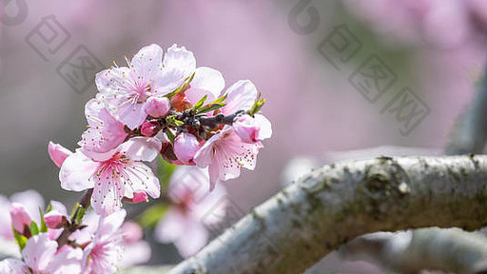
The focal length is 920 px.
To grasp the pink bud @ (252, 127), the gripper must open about 0.010 meters.
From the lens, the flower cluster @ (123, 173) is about 0.334 meters away.
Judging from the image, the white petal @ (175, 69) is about 0.018 meters long.
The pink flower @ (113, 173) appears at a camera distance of 0.333 meters.
